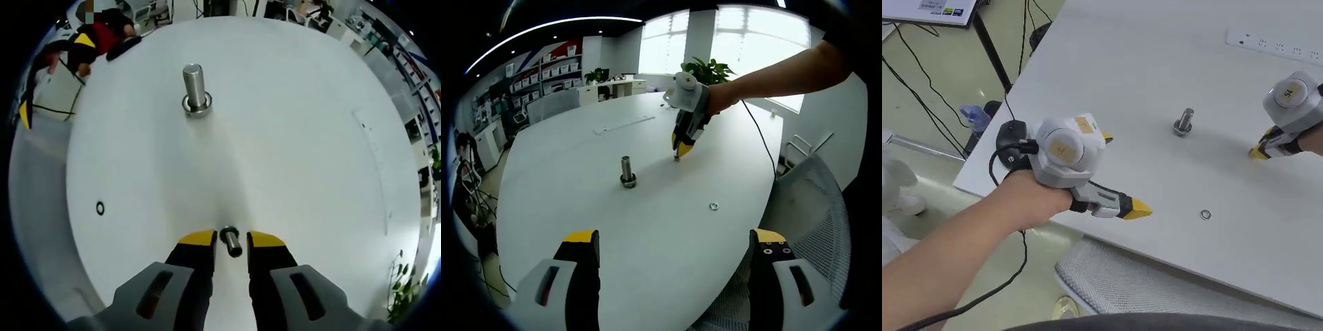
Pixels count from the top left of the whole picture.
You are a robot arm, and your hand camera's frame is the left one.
### camera to the spot at pixel (248, 95) distance pls
In mm, please. Format: JSON
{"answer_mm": 183}

### camera to the spot at pixel (321, 101) distance pls
In mm, please. Format: JSON
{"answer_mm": 194}

### camera to the spot at pixel (334, 203) distance pls
In mm, please. Format: JSON
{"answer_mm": 154}

